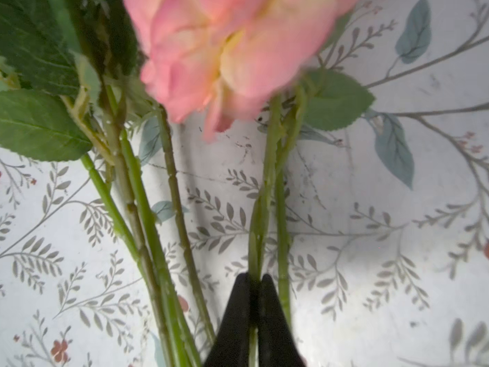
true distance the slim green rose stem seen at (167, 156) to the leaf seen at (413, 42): 139 millimeters.
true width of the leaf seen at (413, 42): 13 millimeters.
